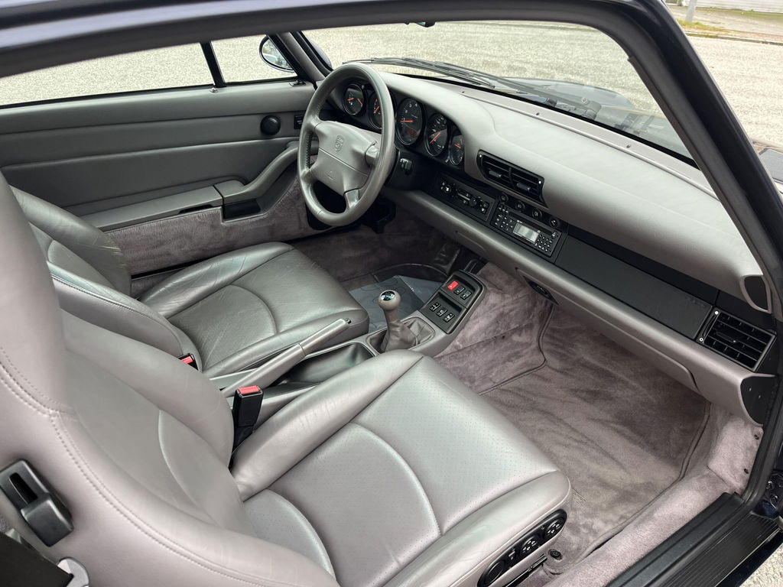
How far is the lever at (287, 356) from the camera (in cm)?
118.3
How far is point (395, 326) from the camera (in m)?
1.24
